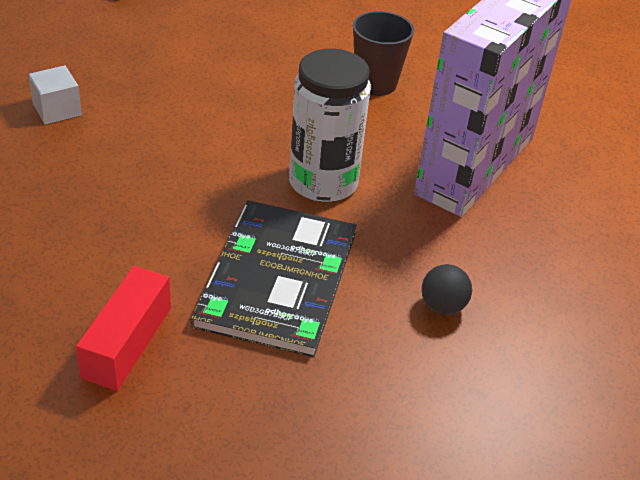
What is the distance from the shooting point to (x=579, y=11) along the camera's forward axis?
1.378m

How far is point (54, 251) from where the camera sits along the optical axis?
37.85 inches

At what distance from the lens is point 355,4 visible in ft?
4.424

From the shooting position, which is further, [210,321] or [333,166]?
[333,166]

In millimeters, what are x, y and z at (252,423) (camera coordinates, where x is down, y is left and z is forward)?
(157, 58, 830)

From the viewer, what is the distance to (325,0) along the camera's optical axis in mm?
1350

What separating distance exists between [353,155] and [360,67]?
9.3 centimetres

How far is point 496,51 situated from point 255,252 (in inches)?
11.85

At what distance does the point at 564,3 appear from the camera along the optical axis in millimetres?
1008

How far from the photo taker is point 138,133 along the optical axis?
1.106 m

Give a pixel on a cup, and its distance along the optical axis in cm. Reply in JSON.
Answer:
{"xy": [380, 53], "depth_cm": 114.1}

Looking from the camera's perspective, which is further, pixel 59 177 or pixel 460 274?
pixel 59 177

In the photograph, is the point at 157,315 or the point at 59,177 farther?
the point at 59,177

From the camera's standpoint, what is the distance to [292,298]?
92.0cm

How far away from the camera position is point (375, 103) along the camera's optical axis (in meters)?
1.181

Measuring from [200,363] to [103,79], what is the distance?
0.459 metres

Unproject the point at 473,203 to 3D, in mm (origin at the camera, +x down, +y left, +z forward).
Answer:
(-40, -167, 1055)

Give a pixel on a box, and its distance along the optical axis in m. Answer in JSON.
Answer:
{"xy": [486, 96], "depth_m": 0.934}

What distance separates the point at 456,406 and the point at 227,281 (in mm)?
246
